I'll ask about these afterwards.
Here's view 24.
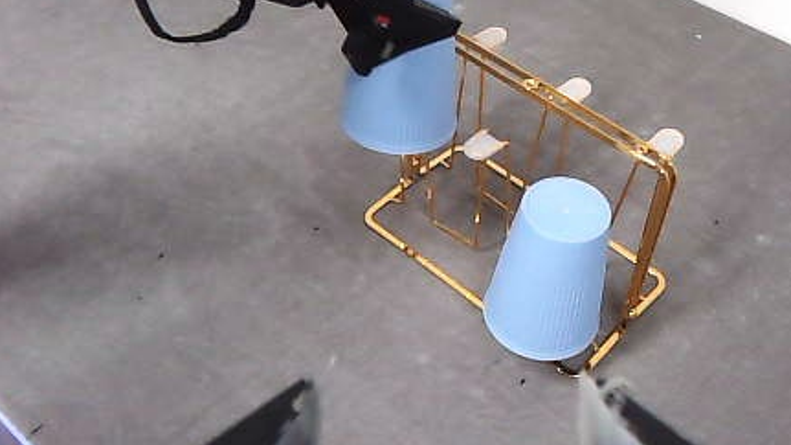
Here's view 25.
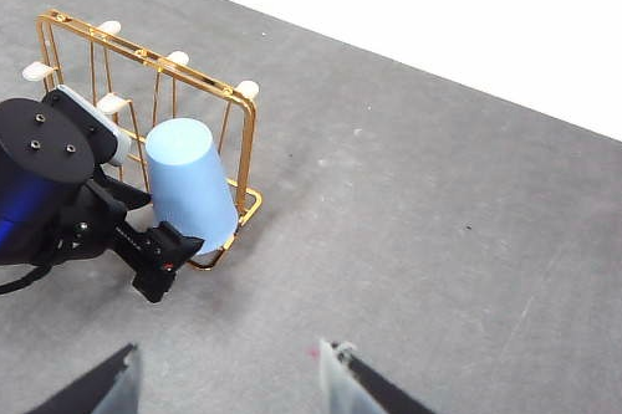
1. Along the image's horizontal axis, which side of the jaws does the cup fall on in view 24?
Right
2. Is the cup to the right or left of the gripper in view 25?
Left
